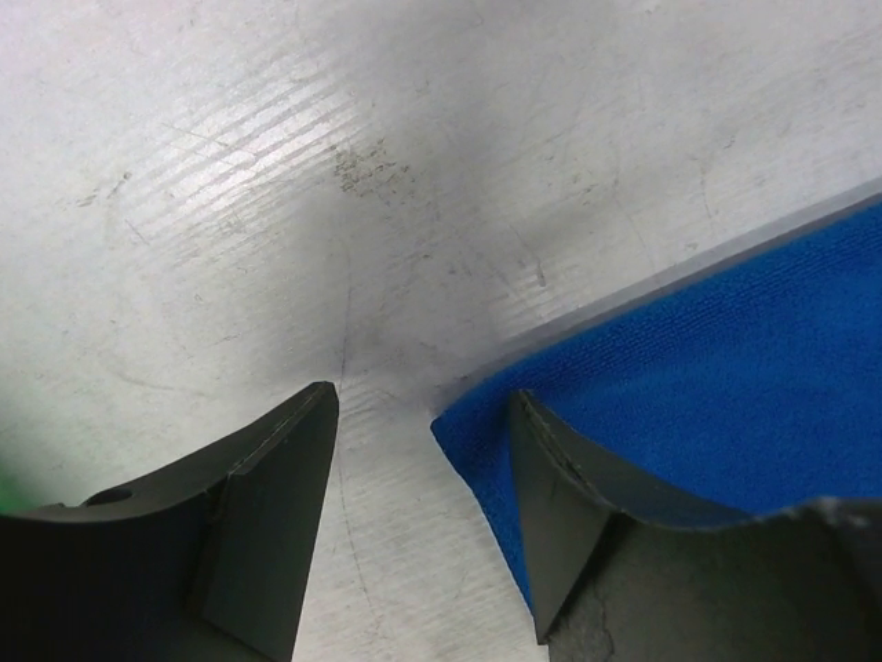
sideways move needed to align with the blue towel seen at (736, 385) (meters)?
For the blue towel seen at (736, 385): 0.098 meters to the right.
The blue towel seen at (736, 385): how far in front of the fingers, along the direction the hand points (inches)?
0.6 inches forward.
